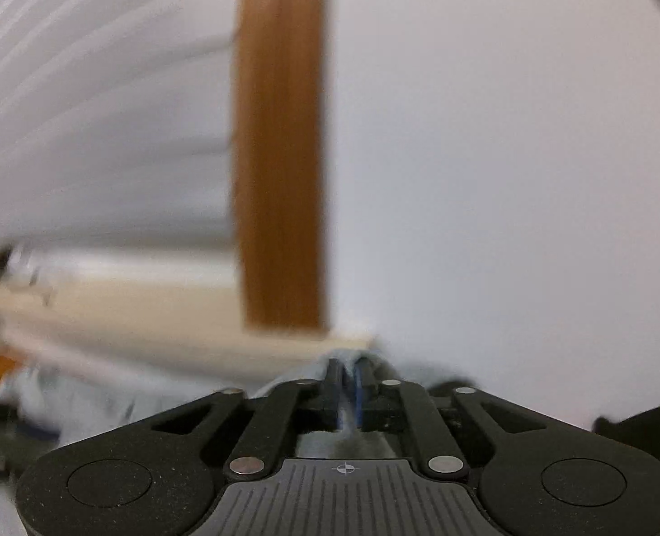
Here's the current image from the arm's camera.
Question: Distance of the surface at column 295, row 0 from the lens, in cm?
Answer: 19.5 centimeters

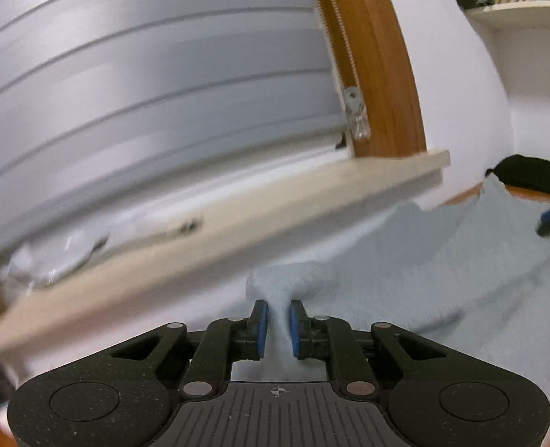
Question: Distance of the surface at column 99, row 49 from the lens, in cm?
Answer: 26.9 centimeters

